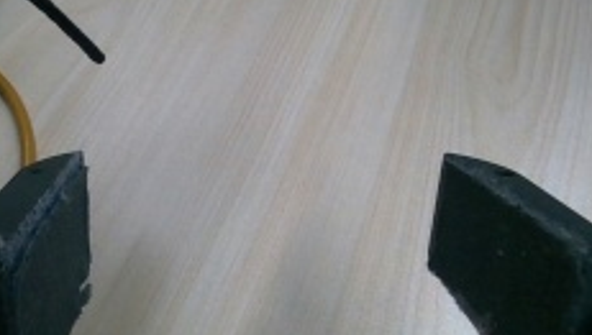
The surface at 539,198 appears at a camera distance of 4 inches.
Of the surface at 196,287 and the surface at 180,88, the more remote from the camera is the surface at 180,88.
Along the camera's viewing axis, the surface at 429,129 is 8 inches out.
Straight-line distance, the surface at 539,198 to the surface at 93,134: 6 inches.
Seen from the camera, the surface at 424,313 lies at a depth of 7 inches.
From where the picture was taken, the surface at 288,221 is about 7 inches away.
